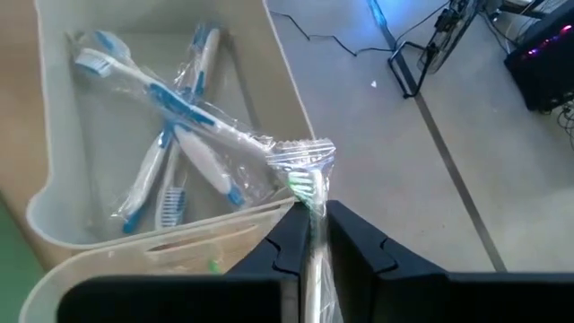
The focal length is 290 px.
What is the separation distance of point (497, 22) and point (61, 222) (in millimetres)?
3057

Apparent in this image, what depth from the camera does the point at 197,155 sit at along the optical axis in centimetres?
18.5

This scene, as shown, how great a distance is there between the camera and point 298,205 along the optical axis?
9.9 centimetres

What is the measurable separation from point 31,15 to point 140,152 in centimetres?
14.4

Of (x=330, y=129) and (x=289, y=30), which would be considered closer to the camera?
(x=330, y=129)

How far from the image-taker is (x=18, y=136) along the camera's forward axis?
19.1 cm

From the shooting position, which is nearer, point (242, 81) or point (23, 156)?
point (23, 156)

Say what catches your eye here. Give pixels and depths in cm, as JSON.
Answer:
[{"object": "wrapped green toothbrush", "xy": [307, 187], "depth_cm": 11.2}]

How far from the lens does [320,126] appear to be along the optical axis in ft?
4.454

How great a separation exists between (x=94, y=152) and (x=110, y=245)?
0.112 metres

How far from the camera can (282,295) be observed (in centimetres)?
3.7

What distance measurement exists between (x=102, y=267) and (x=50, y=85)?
0.112 metres

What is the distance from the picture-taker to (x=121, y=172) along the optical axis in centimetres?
19.9

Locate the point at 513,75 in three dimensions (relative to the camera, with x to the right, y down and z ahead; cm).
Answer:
(165.8, -64.2, 215.1)

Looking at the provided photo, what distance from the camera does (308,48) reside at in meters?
1.522

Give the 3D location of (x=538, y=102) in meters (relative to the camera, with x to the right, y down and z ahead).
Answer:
(1.725, -0.411, 2.009)

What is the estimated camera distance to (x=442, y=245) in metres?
1.342

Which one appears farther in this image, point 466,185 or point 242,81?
point 466,185
